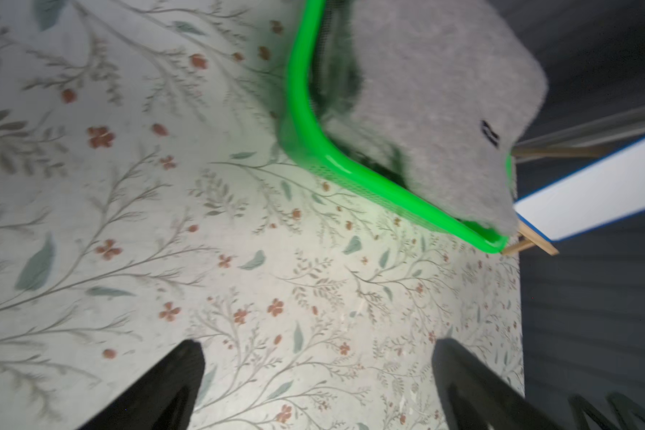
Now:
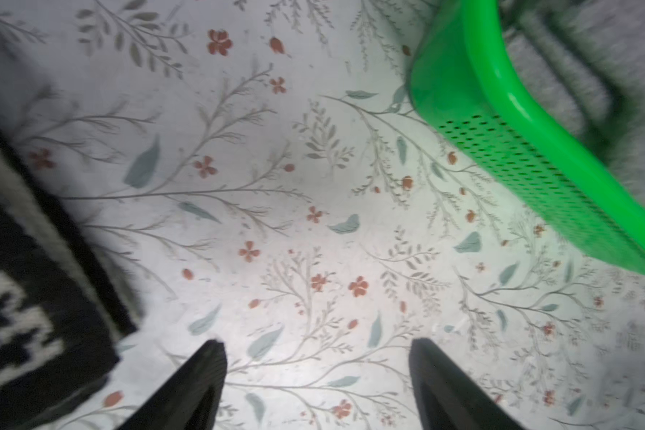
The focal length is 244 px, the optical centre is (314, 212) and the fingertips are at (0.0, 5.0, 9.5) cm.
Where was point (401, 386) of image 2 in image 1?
[328, 373]
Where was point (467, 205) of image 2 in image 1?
[344, 218]
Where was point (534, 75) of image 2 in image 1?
[350, 136]
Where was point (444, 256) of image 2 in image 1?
[337, 260]
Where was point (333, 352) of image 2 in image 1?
[266, 369]
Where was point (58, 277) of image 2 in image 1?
out of view
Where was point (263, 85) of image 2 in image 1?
[153, 165]
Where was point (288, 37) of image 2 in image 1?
[169, 121]
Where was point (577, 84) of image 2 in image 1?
[373, 140]
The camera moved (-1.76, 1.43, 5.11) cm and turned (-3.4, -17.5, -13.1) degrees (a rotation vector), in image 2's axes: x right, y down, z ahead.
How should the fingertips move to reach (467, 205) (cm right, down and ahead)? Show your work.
Same point in image 1: (344, 218)
Lens distortion: small
Corrected for the turn = (344, 218) rotated by (3.4, 17.5, 13.1) degrees = (424, 220)
Shift in x = 424 - 467 = -43 px
Pixels from centre = 424 - 314 = 110 px
Depth = (focal length * move right - pixels from centre * move ahead) / shift = (244 * (-1.76) - 110 * 5.11) / (-43) = (-429.44 - 562.1) / (-43) = -991.54 / (-43) = 23.1 cm
Right of the camera = (x - centre x) * depth / focal length = (467 - 314) * 23.1 / 244 = 14.5 cm
Down from the camera = (y - centre y) * depth / focal length = (205 - 212) * 23.1 / 244 = -0.7 cm
From the fingertips = (right, down, depth) - fingertips = (14.5, -0.7, 23.1) - (0.0, 5.0, 9.5) = (14.5, -5.7, 13.6) cm
Between the fingers? no
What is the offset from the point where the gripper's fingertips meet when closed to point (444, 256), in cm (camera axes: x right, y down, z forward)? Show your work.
Same point in image 1: (337, 260)
Lens distortion: small
Corrected for the turn = (337, 260) rotated by (3.4, 17.5, 13.1) degrees = (405, 261)
Shift in x = 405 - 444 = -39 px
Pixels from centre = 405 - 314 = 91 px
Depth = (focal length * move right - pixels from centre * move ahead) / shift = (244 * (-1.76) - 91 * 5.11) / (-39) = (-429.44 - 465.01) / (-39) = -894.45 / (-39) = 22.9 cm
Right of the camera ≈ 12.3 cm
Down from the camera ≈ 3.8 cm
From the fingertips = (right, down, depth) - fingertips = (12.3, 3.8, 22.9) - (0.0, 5.0, 9.5) = (12.3, -1.2, 13.4) cm
Between the fingers? no
